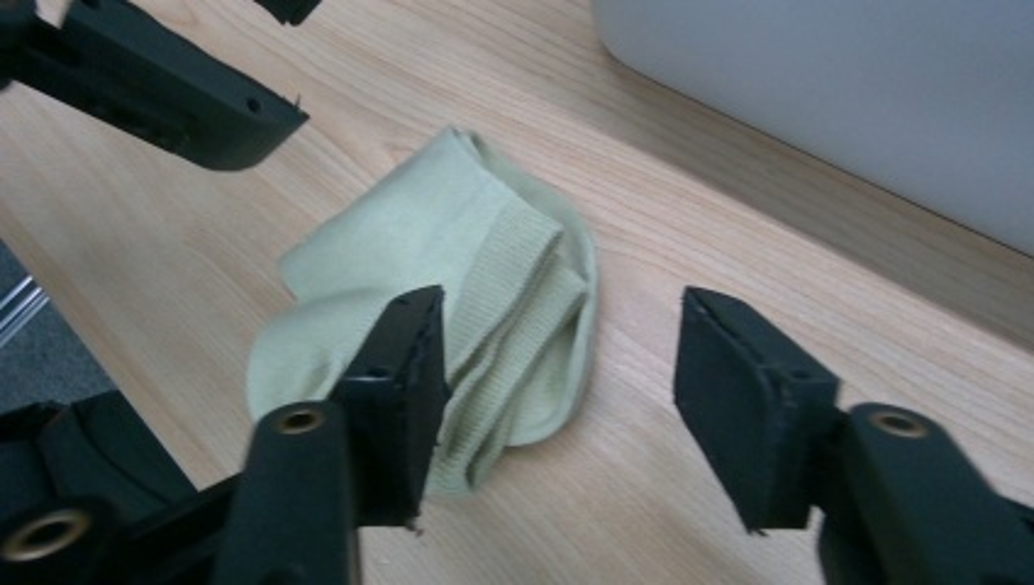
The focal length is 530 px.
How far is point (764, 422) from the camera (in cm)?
7.2
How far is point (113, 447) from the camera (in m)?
0.25
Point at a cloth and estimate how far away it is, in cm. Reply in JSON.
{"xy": [462, 225], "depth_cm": 15.2}
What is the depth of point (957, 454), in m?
0.06
